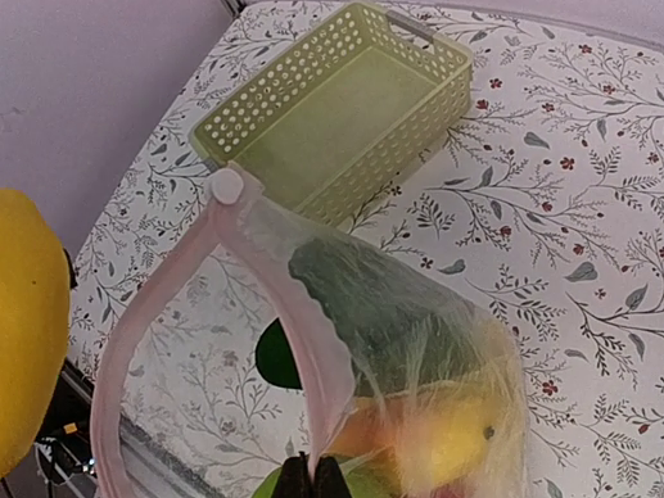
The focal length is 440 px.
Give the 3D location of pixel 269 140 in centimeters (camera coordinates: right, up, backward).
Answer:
(-8.3, 14.5, -56.8)

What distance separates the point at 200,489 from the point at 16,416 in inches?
15.68

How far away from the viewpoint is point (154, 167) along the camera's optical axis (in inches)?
24.89

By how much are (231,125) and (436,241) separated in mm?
297

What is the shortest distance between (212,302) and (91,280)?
0.232 metres

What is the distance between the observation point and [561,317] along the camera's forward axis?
36.9 cm

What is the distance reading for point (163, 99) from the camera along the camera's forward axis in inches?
28.92

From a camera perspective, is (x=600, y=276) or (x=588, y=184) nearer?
(x=600, y=276)

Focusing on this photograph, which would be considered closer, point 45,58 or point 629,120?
point 629,120

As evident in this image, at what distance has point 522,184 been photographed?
434 millimetres

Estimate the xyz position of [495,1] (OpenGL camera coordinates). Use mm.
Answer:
(244, 360, -543)

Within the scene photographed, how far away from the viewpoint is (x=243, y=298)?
0.487 metres

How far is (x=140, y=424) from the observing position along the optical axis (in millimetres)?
461

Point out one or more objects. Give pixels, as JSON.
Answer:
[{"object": "small yellow fruit", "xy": [445, 437]}, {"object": "zipper strip", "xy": [292, 316]}, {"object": "dark green vegetable", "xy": [387, 304]}]

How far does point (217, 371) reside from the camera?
0.458 metres

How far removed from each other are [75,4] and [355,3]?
0.426 meters

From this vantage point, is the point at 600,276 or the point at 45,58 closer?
the point at 600,276

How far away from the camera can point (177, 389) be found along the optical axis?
46.4 cm
